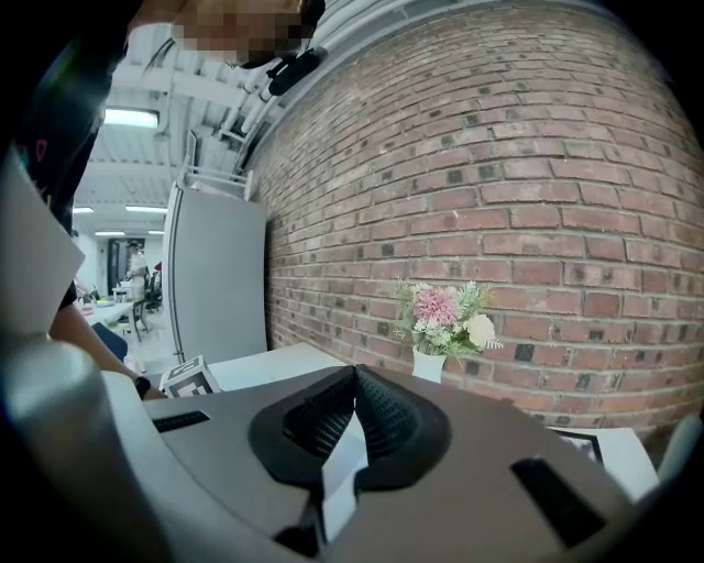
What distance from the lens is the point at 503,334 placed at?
29.6 cm

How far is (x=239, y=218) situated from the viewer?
2.666ft

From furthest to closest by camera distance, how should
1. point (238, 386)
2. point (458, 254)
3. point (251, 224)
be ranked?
1. point (251, 224)
2. point (238, 386)
3. point (458, 254)

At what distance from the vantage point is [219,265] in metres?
0.75

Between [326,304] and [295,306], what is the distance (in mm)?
259

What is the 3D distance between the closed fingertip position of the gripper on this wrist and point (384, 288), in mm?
401

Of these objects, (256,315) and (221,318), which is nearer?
(221,318)

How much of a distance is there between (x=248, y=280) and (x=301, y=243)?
1.391 feet

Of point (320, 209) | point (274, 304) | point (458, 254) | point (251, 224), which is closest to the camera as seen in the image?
point (458, 254)

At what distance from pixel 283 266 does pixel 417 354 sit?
86.7cm

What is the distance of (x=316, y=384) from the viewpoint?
77 millimetres

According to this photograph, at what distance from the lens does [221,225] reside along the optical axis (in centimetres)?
74.1

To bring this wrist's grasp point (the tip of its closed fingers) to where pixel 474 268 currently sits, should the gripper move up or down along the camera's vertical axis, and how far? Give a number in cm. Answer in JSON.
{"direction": "up", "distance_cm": 8.3}

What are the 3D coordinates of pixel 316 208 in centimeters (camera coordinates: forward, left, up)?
(71.3, 17.8, 33.4)

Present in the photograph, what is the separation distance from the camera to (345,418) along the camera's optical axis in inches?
3.61

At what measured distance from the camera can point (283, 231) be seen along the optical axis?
924mm

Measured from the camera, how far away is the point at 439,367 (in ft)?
0.81

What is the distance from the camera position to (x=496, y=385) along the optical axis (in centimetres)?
29.1

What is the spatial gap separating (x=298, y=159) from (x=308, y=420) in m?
1.15

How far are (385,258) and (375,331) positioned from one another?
22.9cm

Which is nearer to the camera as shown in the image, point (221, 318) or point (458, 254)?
point (458, 254)

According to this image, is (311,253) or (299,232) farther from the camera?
(299,232)

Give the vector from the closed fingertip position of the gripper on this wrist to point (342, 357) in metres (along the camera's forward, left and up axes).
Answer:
(0.506, 0.042, -0.242)

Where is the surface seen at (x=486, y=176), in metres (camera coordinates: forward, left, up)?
(0.304, -0.319, 0.256)

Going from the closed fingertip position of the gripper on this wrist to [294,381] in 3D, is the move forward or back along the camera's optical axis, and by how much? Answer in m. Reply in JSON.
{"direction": "back", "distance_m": 0.026}

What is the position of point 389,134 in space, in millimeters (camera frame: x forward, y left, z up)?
(463, -120, 511)

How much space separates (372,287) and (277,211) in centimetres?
86.9
